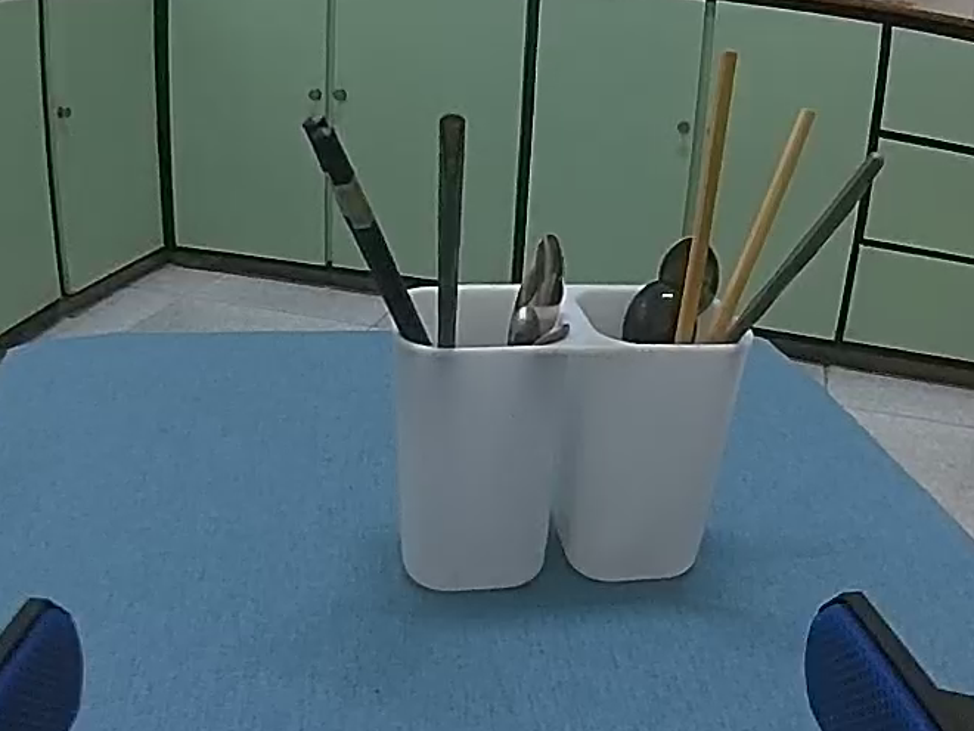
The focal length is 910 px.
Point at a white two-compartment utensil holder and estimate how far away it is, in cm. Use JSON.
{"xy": [480, 414], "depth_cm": 35.8}
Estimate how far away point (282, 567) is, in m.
0.41
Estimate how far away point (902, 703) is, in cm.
8.4
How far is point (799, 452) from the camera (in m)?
0.52
